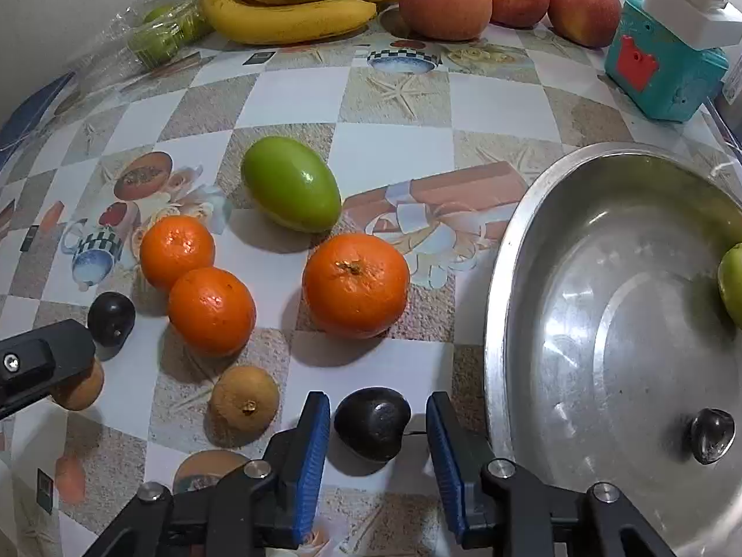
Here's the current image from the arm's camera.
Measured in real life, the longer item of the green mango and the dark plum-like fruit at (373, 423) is the green mango.
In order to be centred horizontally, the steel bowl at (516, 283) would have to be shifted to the left.
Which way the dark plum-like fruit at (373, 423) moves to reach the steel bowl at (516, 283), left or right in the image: right.
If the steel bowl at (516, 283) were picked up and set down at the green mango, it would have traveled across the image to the left.
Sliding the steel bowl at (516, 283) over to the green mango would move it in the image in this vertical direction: up.
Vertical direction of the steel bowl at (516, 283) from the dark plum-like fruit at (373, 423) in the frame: up
